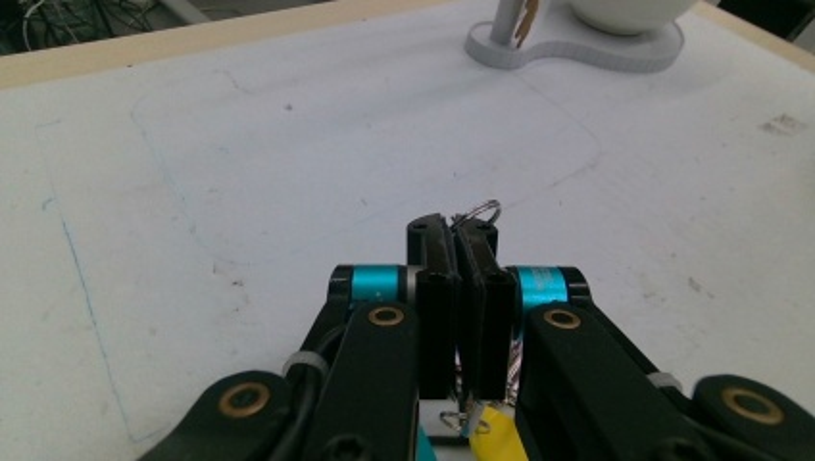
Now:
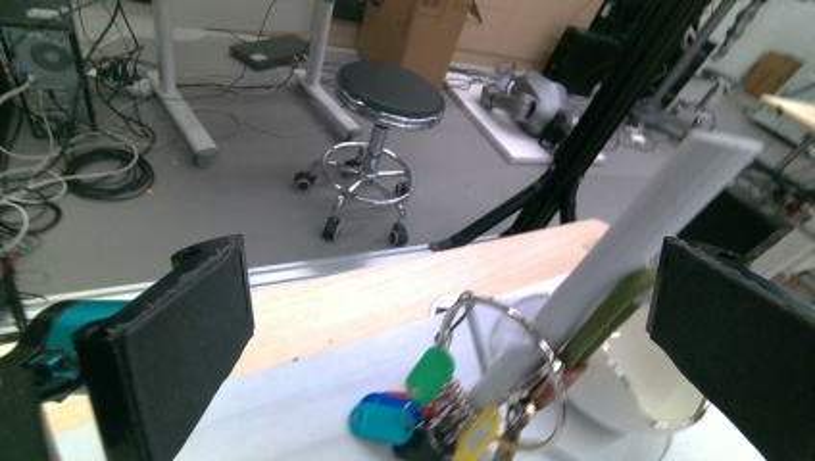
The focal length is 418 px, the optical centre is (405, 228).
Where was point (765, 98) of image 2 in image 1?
out of view
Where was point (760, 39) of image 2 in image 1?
out of view
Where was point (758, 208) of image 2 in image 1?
out of view
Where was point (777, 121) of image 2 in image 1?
out of view
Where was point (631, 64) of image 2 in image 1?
out of view
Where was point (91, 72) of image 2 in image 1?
out of view
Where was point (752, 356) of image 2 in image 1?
on the gripper
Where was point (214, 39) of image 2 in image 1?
out of view
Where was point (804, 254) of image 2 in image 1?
out of view
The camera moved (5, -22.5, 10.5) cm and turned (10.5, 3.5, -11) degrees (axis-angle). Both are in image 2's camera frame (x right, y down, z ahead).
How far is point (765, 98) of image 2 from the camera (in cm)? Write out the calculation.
Match in image 1: out of view, so can't triangulate
Depth by eye ≈ 148.6 cm
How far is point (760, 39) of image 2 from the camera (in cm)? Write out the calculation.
Match in image 1: out of view, so can't triangulate
Depth by eye ≈ 386.2 cm
